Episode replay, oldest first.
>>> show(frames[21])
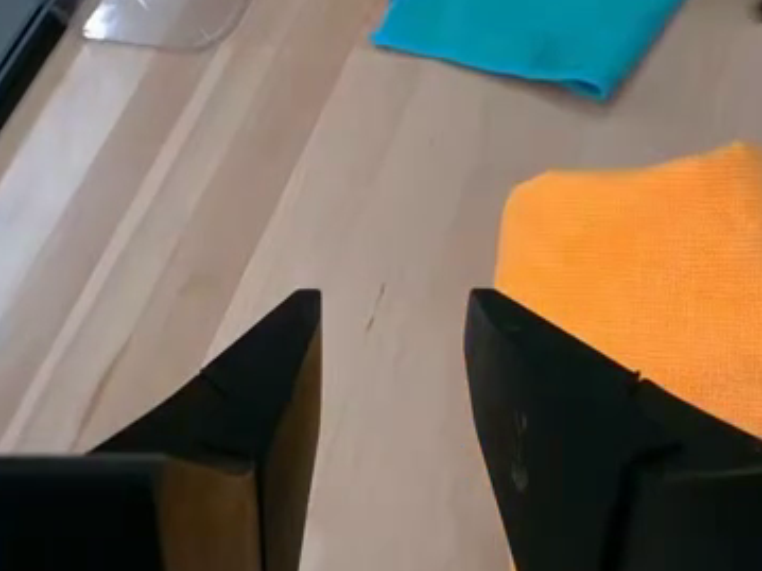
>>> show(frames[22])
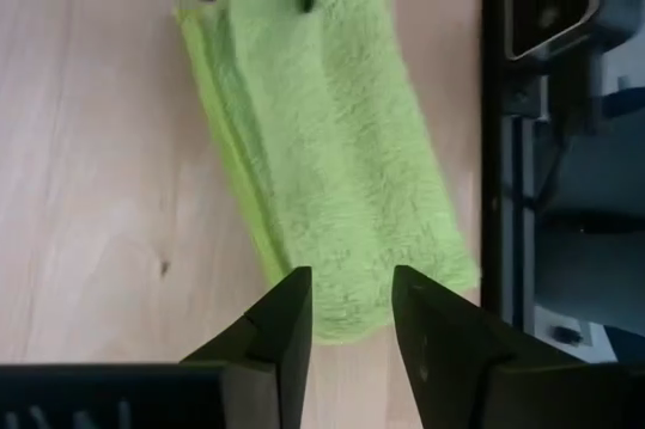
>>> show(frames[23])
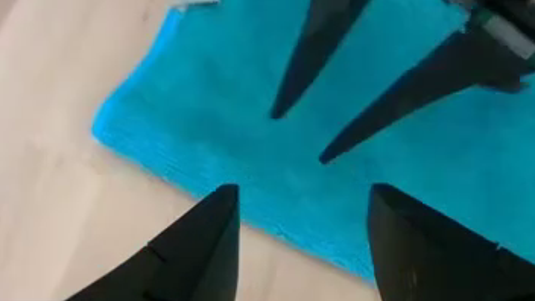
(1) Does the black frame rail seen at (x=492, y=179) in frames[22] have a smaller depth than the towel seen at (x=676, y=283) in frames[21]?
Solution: yes
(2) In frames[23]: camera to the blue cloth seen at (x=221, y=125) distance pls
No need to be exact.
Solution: 25 cm
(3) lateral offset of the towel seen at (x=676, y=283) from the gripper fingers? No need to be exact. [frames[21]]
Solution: right 12 cm
